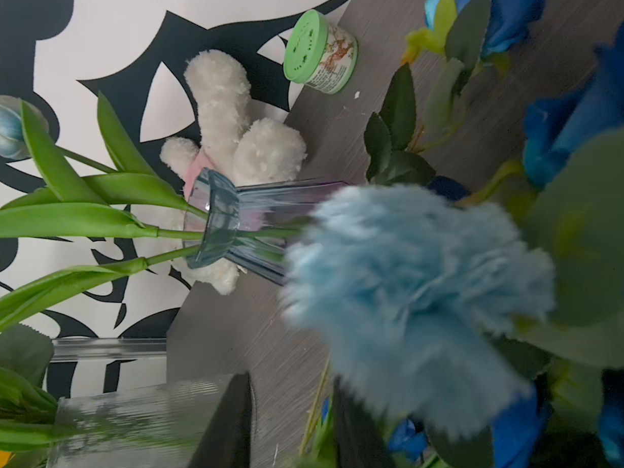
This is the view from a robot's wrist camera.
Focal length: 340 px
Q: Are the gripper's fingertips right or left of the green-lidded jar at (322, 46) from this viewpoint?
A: Left.
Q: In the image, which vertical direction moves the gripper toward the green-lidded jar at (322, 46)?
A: Up.
